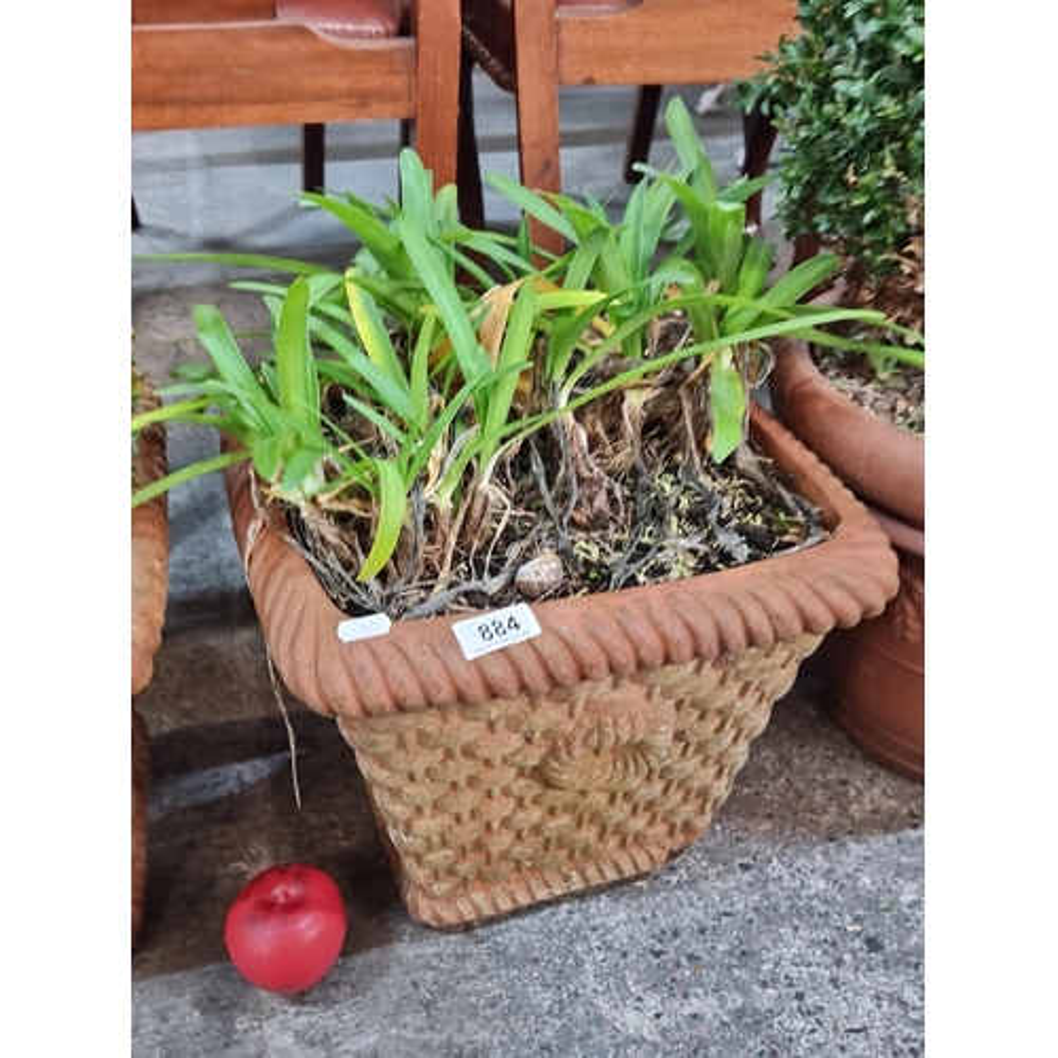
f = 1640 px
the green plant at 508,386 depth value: 997 mm
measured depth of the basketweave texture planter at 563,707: 1004 mm
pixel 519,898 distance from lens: 1129 mm
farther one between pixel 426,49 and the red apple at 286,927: Pixel 426,49
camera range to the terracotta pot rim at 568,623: 963 mm
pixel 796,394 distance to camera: 1174 mm
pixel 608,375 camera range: 1093 mm
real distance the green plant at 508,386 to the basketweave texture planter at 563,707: 199 mm
